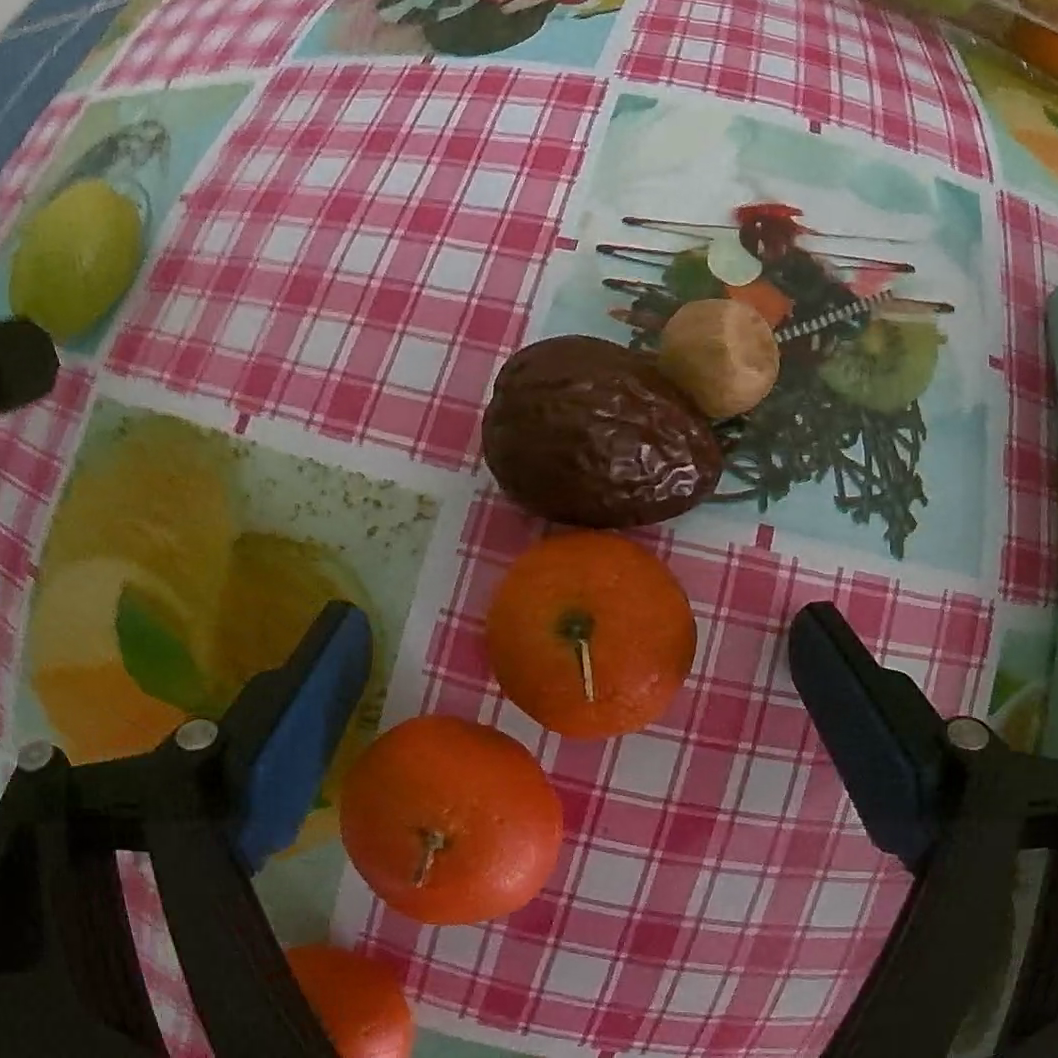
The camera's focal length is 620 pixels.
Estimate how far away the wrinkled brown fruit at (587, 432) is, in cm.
11.0
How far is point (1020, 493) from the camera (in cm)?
11.8
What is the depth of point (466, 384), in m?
0.130
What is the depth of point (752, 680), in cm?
10.9
